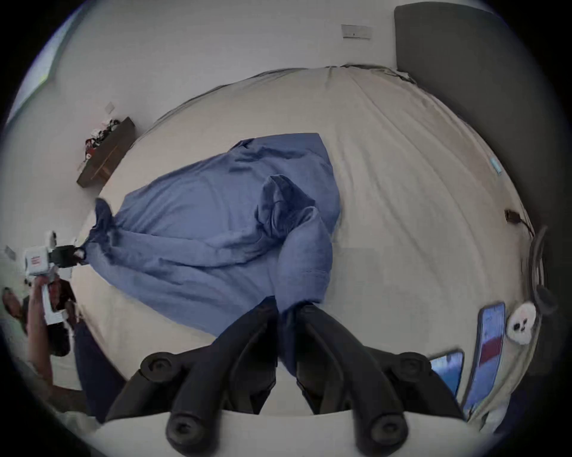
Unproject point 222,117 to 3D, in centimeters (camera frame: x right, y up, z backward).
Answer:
(-22.8, 40.2, -49.9)

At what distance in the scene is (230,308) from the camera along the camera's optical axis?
192mm

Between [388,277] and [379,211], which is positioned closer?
[388,277]

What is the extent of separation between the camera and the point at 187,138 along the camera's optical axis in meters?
0.492

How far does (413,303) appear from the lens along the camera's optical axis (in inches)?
5.97

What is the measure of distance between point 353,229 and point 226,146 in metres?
0.357

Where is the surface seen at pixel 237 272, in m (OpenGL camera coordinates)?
(-0.065, -0.059, -0.216)

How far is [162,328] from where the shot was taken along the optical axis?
0.201m

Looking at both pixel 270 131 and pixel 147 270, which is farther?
pixel 270 131

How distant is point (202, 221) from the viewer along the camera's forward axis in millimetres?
273

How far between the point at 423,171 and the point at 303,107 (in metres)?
0.359

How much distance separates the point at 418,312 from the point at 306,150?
311 mm

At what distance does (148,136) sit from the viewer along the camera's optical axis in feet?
2.625

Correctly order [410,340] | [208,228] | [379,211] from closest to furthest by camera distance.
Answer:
[410,340], [379,211], [208,228]

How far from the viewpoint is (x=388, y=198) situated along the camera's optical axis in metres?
0.220

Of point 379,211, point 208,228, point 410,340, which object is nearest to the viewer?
point 410,340

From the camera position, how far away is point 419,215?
0.642 ft

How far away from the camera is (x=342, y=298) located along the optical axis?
0.178 metres

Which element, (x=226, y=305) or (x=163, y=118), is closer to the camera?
(x=226, y=305)

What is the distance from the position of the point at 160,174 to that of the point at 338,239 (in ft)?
1.735

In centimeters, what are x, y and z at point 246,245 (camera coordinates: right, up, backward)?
(-5.4, -2.2, -22.8)

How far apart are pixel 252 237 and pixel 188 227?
138 millimetres

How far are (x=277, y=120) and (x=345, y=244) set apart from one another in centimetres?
36.7
